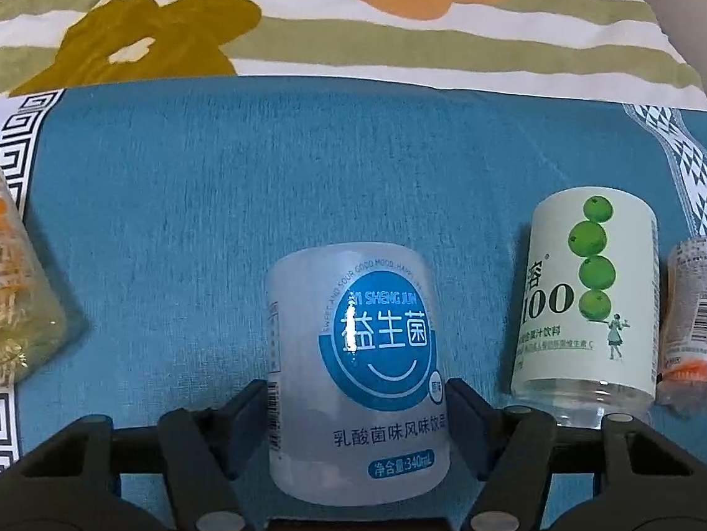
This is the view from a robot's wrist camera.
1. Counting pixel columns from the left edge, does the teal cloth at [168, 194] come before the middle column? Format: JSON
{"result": "yes"}
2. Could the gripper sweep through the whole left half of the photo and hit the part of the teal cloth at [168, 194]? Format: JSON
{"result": "yes"}
